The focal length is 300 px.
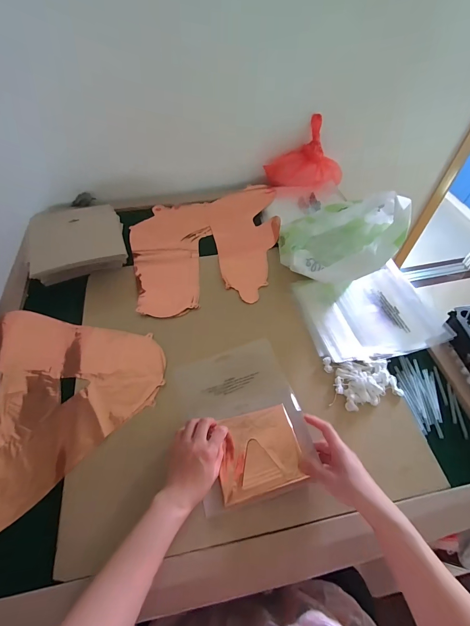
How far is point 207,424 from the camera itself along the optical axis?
466mm

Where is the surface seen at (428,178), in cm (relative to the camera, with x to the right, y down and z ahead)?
(72.9, -50.1, 114.3)

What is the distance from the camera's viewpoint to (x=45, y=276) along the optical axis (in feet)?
2.218

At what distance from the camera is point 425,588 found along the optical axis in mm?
315

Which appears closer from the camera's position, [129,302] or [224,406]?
[224,406]

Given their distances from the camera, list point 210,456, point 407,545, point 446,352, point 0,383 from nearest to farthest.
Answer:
point 407,545 → point 210,456 → point 0,383 → point 446,352

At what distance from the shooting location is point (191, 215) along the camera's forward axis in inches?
34.27

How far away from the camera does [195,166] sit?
34.76 inches

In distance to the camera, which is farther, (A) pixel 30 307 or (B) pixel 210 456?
(A) pixel 30 307

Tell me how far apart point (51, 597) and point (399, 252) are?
1648 mm

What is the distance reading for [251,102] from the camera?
0.833m

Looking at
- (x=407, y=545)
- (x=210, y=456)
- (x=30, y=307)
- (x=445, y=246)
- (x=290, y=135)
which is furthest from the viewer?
(x=445, y=246)

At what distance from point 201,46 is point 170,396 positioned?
0.801m

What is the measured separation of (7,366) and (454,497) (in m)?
0.817

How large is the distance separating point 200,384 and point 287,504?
239mm

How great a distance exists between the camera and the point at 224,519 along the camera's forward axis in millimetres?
429

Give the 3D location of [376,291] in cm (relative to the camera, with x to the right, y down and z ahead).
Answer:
(32.4, -4.8, 68.5)

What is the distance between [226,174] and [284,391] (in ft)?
2.221

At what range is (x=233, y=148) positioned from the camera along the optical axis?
87.5cm

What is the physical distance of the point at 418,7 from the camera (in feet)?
2.784

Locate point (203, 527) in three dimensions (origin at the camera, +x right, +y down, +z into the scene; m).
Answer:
(-0.046, 0.314, 0.423)

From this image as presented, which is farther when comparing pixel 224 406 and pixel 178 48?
pixel 178 48

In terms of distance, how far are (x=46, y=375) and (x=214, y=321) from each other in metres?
0.337
